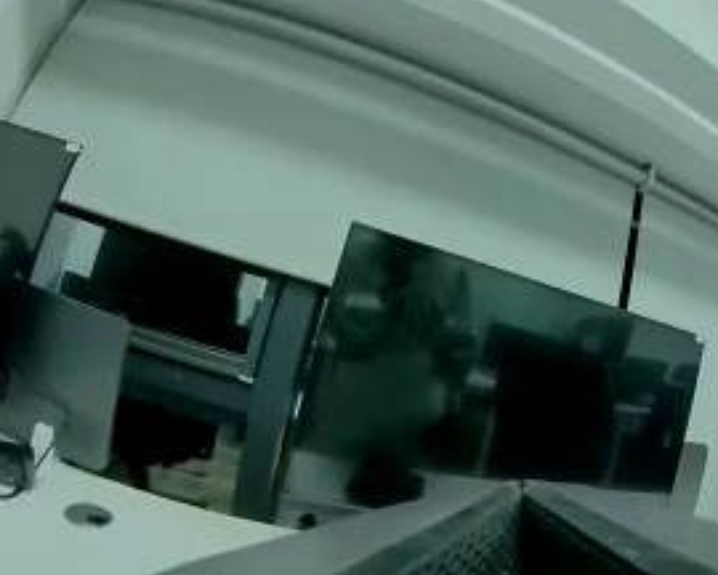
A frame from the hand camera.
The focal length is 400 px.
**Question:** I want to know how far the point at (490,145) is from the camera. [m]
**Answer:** 0.961 metres

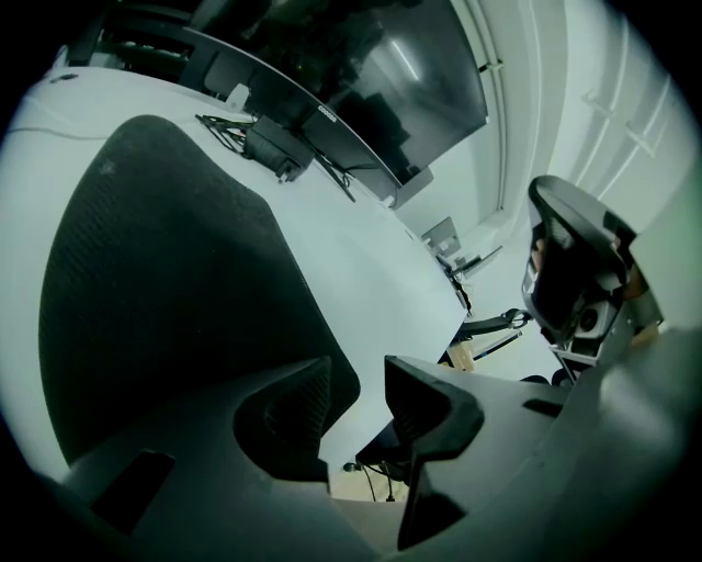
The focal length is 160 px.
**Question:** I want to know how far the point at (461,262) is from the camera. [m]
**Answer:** 1.973 metres

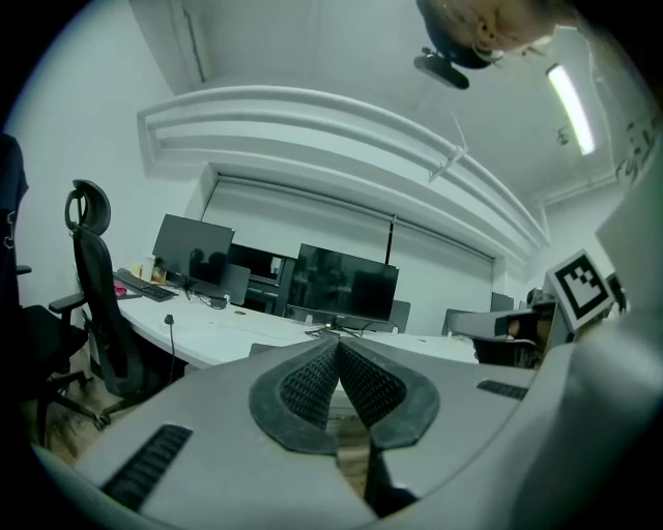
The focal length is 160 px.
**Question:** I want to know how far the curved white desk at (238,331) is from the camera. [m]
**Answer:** 0.556 metres

